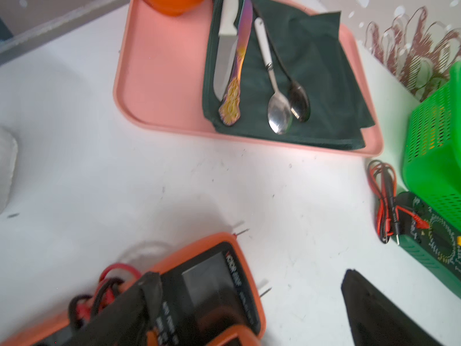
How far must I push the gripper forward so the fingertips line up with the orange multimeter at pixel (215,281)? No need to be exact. ~3 centimeters
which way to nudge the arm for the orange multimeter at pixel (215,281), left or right left
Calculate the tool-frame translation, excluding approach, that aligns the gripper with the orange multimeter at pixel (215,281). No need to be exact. left: 3 centimeters; down: 4 centimeters
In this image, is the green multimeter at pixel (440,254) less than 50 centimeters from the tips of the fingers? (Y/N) Y
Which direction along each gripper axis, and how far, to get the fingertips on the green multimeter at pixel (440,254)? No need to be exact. right: 26 centimeters; down: 13 centimeters; forward: 13 centimeters
